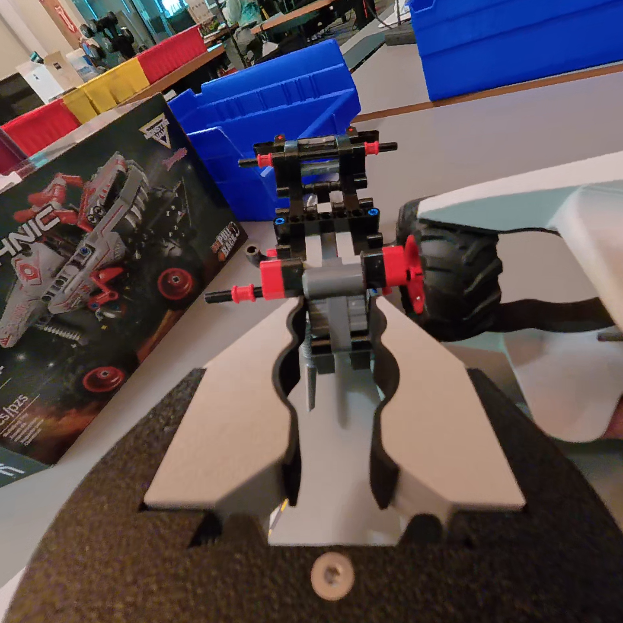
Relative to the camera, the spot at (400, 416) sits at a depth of 7.8 centimetres.
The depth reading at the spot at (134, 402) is 27.0 centimetres.
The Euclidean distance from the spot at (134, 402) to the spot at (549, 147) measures 39.6 centimetres.
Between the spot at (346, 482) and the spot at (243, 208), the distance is 32.4 centimetres.
